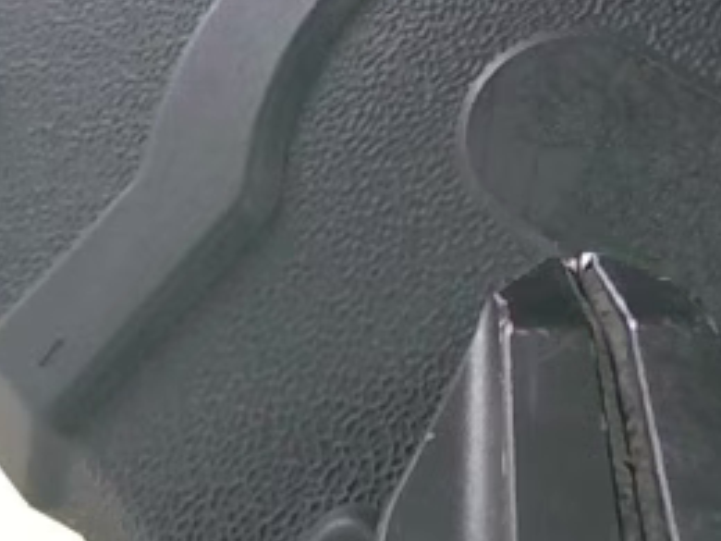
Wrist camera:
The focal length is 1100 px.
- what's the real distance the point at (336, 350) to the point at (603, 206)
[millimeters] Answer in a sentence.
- A straight line from the point at (336, 350) to the point at (603, 206) would be 34 mm long.
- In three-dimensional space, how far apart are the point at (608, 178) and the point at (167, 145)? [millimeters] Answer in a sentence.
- The actual distance between the point at (608, 178) and the point at (167, 145) is close to 59 mm.
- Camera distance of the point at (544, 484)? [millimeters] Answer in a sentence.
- The depth at the point at (544, 484) is 64 mm.
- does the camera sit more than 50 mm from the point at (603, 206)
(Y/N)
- Y
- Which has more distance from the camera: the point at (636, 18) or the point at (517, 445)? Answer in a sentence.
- From the camera's viewpoint, the farther of the point at (517, 445) and the point at (636, 18) is the point at (636, 18).
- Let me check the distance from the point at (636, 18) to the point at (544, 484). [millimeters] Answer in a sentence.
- The distance from the point at (636, 18) to the point at (544, 484) is 71 mm.
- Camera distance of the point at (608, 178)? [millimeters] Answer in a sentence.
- The z-distance from the camera to the point at (608, 178) is 112 mm.
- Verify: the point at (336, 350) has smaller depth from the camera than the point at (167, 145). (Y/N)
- Y
